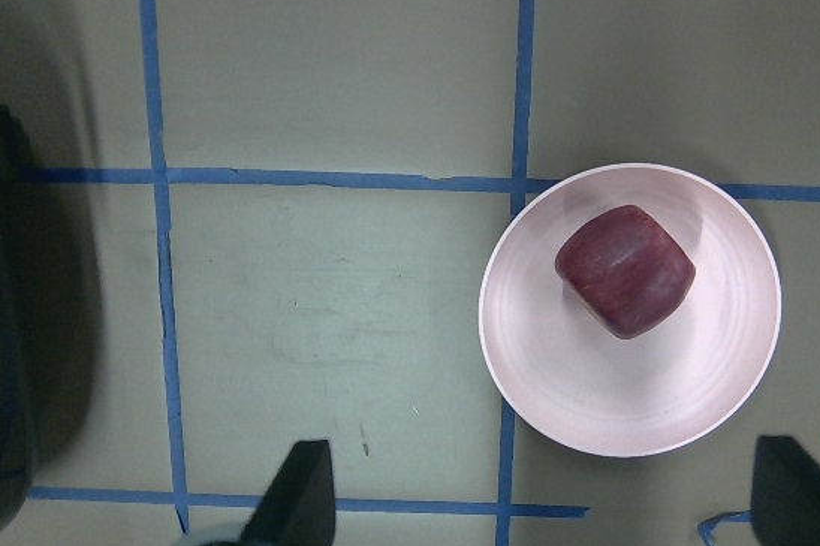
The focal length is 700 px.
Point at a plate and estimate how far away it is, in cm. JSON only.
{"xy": [629, 392], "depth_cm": 49.1}
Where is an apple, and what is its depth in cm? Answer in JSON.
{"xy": [624, 271], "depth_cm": 40.5}
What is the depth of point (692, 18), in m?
0.441
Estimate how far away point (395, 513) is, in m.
0.519
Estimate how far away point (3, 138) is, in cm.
45.7
